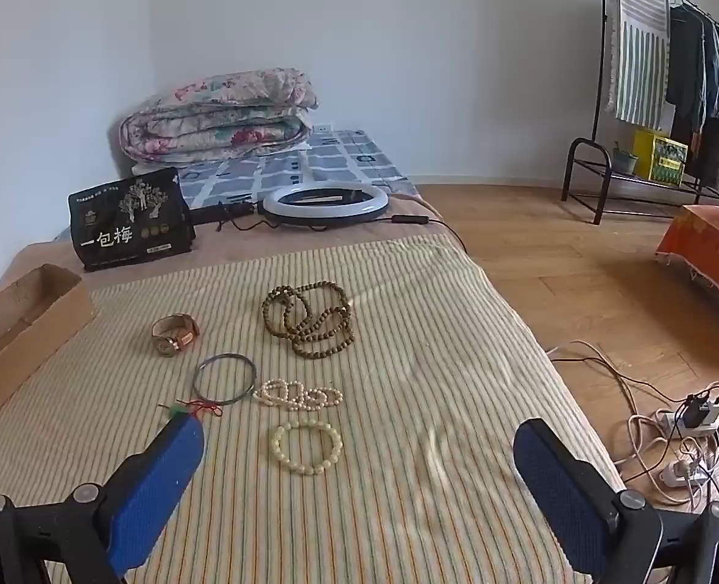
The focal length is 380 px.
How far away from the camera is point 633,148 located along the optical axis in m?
1.56

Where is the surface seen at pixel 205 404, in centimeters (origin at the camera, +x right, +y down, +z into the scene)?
(-15.1, 11.0, 33.4)

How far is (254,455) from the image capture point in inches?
11.37

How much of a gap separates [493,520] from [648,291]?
1294 mm

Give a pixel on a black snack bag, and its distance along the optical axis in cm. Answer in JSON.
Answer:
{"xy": [130, 226], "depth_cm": 57.0}

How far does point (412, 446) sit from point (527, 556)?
5.43 inches

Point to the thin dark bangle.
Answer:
[225, 379]

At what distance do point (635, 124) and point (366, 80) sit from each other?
1.43 m

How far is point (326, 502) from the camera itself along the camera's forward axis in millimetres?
255

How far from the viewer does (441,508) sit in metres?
0.25

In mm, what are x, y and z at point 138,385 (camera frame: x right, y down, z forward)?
(-242, 100, 350)

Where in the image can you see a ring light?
(325, 204)

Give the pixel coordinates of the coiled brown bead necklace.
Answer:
(310, 320)

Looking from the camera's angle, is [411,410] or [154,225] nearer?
[411,410]

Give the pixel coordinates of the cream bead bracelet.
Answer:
(308, 446)

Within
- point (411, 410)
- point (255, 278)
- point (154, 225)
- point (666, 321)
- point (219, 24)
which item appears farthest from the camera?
point (219, 24)

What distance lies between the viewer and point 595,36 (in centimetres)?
147.7

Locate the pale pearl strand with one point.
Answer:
[298,394]

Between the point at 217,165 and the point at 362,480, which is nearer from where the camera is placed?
the point at 362,480

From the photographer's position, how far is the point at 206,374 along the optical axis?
36.8 centimetres

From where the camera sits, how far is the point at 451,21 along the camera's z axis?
1453 mm

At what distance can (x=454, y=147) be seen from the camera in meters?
1.84

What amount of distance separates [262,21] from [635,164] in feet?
6.52
